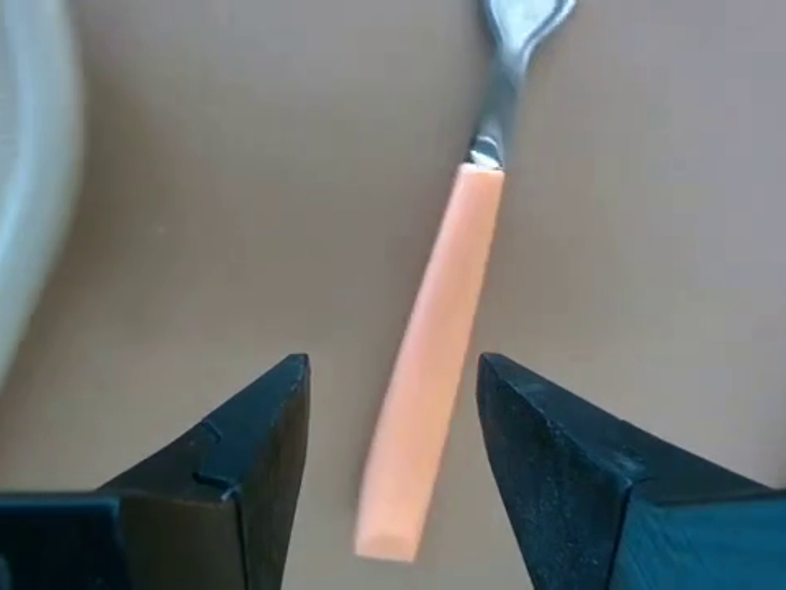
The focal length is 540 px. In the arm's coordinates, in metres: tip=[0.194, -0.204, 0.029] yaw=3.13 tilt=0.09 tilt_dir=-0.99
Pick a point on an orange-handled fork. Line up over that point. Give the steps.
Orange-handled fork: pixel (431, 354)
Going straight down, the gripper lands at: (403, 330)
Offset right in the picture ≈ 0.008 m
Offset up in the picture ≈ -0.006 m
Picture right, in the arm's axes = (cos(yaw), sin(yaw)) = (cos(3.13), sin(3.13)) = (-1.000, 0.012)
Picture up, in the arm's axes = (-sin(yaw), cos(yaw)) = (-0.012, -1.000)
Move = offset right * picture right + offset up * picture up = 0.008 * (-1.000, 0.012) + (-0.006) * (-0.012, -1.000) = (-0.008, 0.006) m
New position = tip + move = (0.194, -0.204) + (-0.008, 0.006) = (0.186, -0.198) m
Distance to move = sqrt((-0.008)^2 + 0.006^2) = 0.010 m
Lined up to begin with (within 0.02 m)? 0.010 < 0.02, so yes
